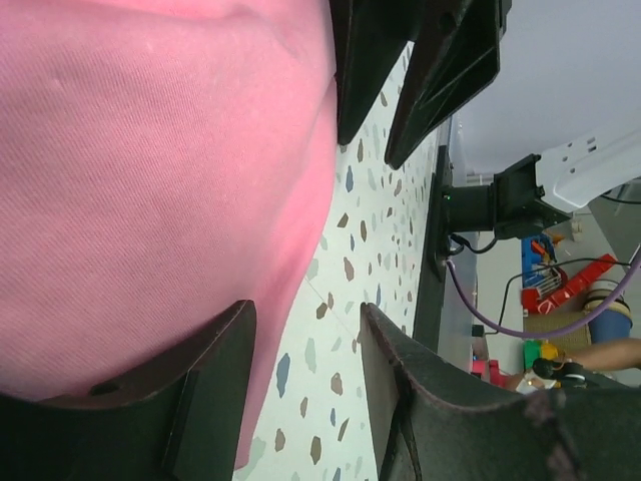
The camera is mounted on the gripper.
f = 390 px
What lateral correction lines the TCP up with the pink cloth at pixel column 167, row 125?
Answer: left: 0.033 m
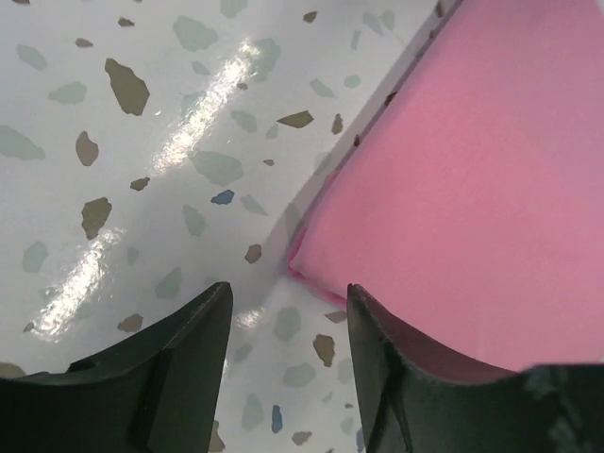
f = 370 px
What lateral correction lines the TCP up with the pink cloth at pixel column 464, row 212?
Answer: right: 0.096 m
